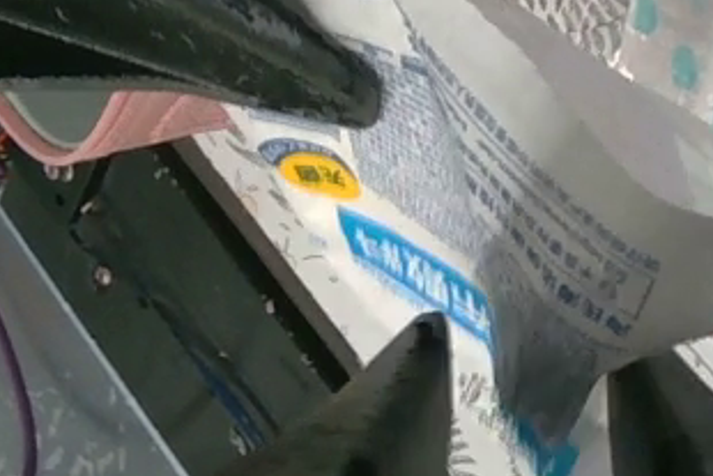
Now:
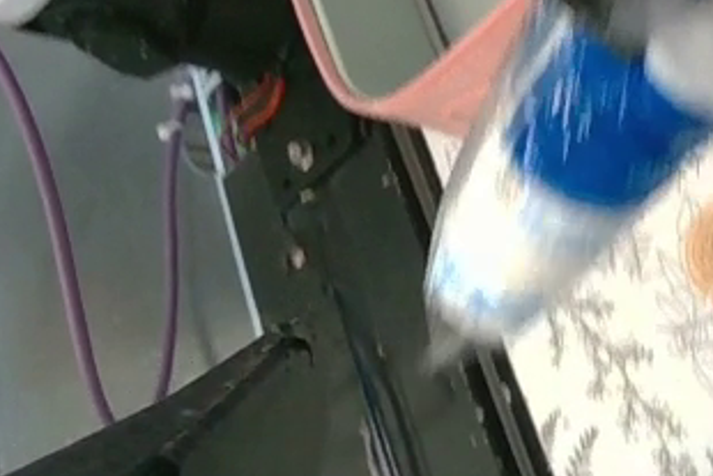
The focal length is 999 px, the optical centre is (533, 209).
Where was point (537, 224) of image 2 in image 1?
moved
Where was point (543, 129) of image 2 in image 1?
moved
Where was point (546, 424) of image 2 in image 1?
hidden
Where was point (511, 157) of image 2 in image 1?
moved
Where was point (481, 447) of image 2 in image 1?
hidden
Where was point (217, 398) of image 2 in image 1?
on the gripper
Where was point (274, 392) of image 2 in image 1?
on the gripper
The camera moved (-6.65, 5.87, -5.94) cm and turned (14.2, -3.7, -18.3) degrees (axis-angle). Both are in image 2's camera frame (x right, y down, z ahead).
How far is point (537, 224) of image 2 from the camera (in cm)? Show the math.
In image 1: it moved, so can't triangulate
Depth ≈ 17.1 cm
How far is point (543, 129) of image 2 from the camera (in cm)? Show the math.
In image 1: it moved, so can't triangulate
Depth ≈ 16.4 cm
